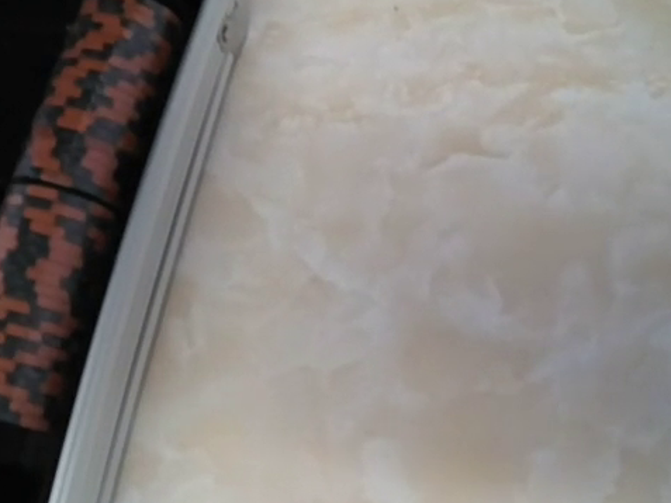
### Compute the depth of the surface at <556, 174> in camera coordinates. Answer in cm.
22.3 centimeters

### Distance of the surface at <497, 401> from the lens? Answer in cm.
20.5 centimeters

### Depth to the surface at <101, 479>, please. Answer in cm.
20.7 centimeters

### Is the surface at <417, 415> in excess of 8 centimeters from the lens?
Yes

